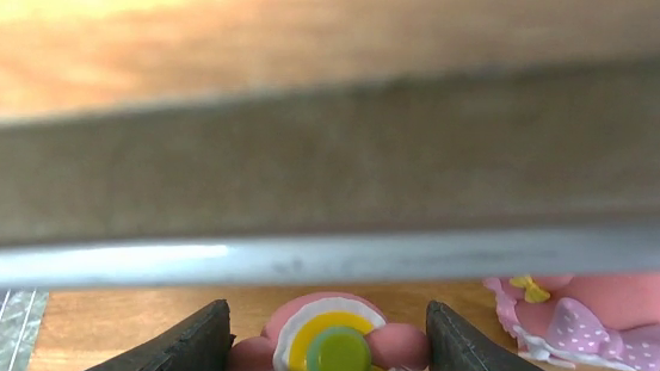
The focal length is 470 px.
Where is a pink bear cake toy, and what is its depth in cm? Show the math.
Position in the image: (628, 322)
Edge pixels: (600, 276), (602, 365)
Size in pixels = sqrt((602 - 600)^2 + (365 - 276)^2) = 89 px
True size ≈ 2.3 cm
Depth = focal length * true size / size in pixels = 470 * 2.3 / 89 = 12.1 cm
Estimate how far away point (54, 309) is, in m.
0.207
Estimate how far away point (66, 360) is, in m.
0.196
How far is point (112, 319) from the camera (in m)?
0.200
